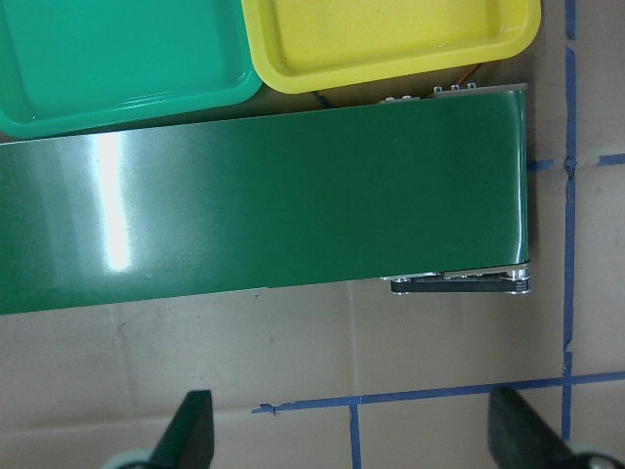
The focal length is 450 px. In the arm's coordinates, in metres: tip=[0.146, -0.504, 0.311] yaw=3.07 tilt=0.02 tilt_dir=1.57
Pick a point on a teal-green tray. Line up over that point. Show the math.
Teal-green tray: pixel (88, 63)
Spot straight below the gripper: (328, 269)
Error right in the image ≈ -0.224 m
Error up in the image ≈ 0.192 m
Image right, in the arm's axes = (cos(yaw), sin(yaw)) = (cos(3.07), sin(3.07)) = (-0.997, 0.072)
Image up, in the arm's axes = (-sin(yaw), cos(yaw)) = (-0.072, -0.997)
Move = error right × image right + error up × image up = -0.224 × (-0.997, 0.072) + 0.192 × (-0.072, -0.997) = (0.210, -0.208) m
Target = tip + move = (0.146, -0.504) + (0.210, -0.208) = (0.356, -0.712) m
Distance to move = √(0.210² + (-0.208)²) = 0.296 m
Lined up before the move (within 0.02 m)? 0.296 ≥ 0.02, so no
